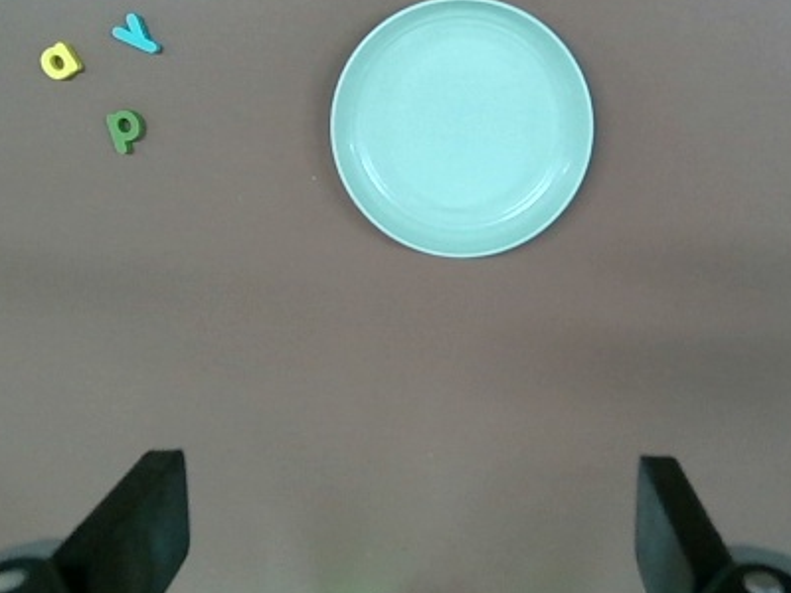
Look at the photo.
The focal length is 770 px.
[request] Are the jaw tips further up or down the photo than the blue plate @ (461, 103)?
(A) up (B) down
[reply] B
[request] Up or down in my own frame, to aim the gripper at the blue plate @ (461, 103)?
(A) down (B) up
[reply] B
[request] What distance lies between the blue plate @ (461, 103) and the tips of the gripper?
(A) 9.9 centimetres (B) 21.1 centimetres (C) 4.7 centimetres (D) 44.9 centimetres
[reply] D
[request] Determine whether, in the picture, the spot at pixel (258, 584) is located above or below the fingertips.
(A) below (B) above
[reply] A
